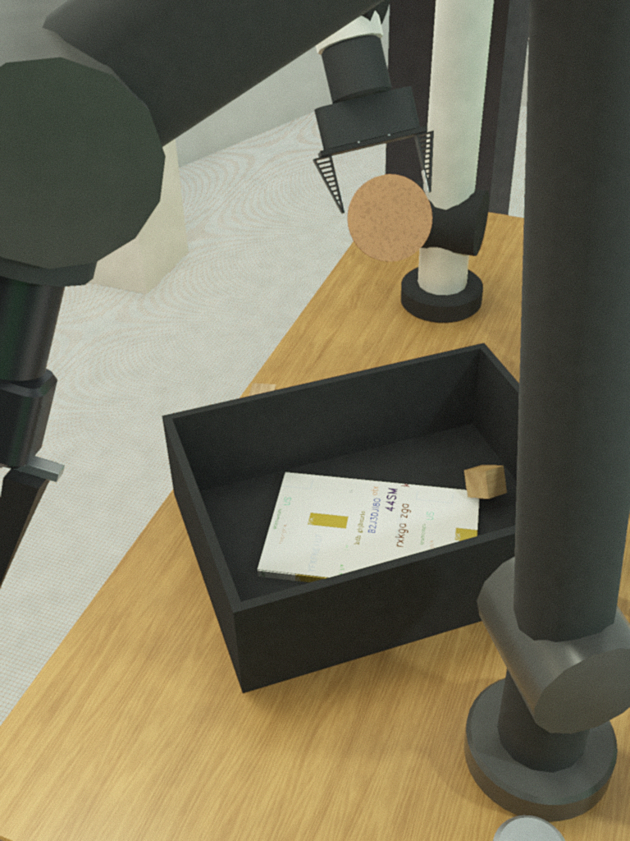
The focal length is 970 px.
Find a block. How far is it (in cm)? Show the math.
Position in the image: (485, 481)
Edge pixels: (466, 484), (505, 479)
Size in the image = √((505 - 466)² + (484 - 479)²) = 39 px
Real size ≈ 4.5 cm
Depth = focal length · real size / size in the image = 970 · 4.5 / 39 = 111.9 cm
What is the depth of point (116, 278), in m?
3.181
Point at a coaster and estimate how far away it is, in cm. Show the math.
Position in the image: (390, 218)
Edge pixels: (359, 187), (419, 248)
Size in the image = √((419 - 359)² + (248 - 187)²) = 86 px
Real size ≈ 9.3 cm
Depth = focal length · real size / size in the image = 970 · 9.3 / 86 = 104.9 cm
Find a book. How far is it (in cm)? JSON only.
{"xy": [358, 525], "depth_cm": 109.8}
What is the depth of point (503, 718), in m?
0.840
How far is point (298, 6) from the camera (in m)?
0.418
